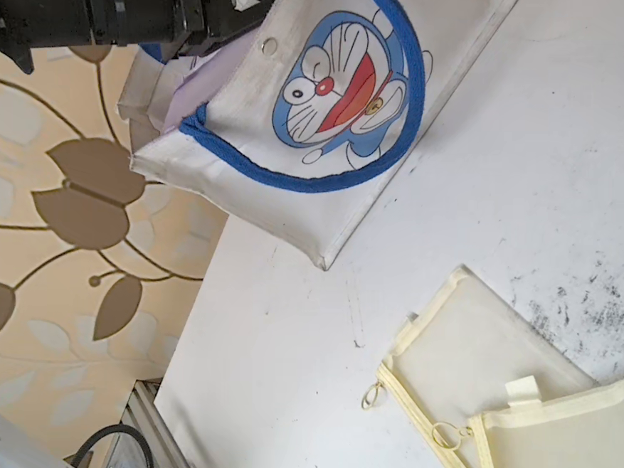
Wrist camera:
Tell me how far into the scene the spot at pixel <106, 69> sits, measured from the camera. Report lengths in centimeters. It's roughly 66.7 cm from the lens.
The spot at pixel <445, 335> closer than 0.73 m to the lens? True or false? True
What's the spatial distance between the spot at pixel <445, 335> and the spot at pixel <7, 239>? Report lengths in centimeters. ~59.1 cm
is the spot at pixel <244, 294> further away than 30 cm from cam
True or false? True
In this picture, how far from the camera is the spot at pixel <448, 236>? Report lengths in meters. Roughly 0.440 m from the viewpoint.
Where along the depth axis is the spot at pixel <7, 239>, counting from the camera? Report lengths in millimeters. 643 mm, roughly.
